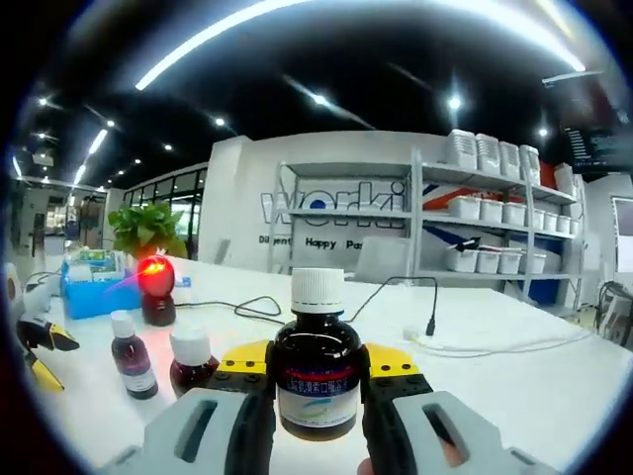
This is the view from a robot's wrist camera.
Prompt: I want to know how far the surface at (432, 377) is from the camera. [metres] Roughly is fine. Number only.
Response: 0.2

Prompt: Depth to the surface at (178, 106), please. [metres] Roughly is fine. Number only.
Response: 2.0

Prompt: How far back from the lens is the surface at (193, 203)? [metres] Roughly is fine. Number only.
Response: 3.9

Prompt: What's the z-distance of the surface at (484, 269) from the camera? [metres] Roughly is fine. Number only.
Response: 1.7

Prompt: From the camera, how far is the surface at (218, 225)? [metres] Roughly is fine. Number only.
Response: 2.9

